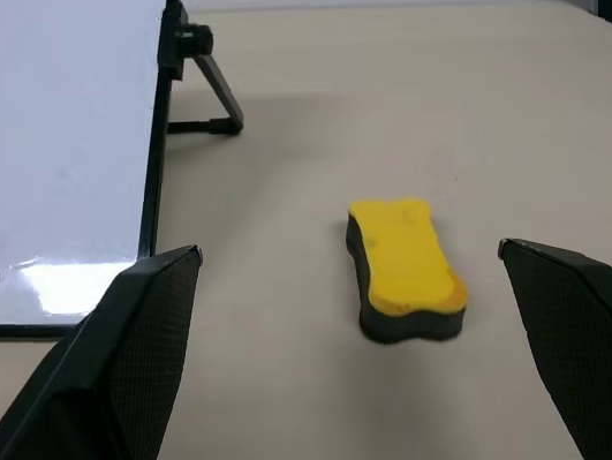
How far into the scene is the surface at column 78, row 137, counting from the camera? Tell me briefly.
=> It's 0.205 meters away.
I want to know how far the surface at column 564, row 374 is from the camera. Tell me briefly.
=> 0.080 meters or so.
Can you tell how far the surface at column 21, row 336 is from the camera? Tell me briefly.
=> That's 0.180 meters.
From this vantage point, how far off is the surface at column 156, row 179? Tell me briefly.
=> 0.199 meters.
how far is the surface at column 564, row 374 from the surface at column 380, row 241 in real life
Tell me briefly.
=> Straight line: 0.125 meters.
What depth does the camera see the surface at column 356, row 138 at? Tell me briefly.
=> Maybe 0.309 meters.
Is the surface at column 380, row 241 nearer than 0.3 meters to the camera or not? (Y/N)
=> Y
